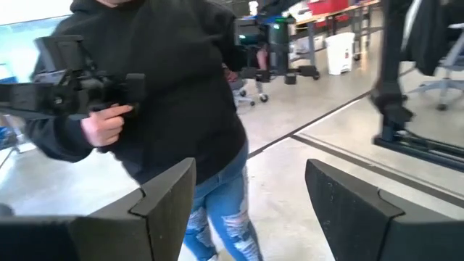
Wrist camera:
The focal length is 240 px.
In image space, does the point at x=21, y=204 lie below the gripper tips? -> yes
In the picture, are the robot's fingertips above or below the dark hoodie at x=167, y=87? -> below
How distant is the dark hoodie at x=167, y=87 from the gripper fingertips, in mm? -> 439
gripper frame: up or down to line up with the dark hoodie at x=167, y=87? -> down
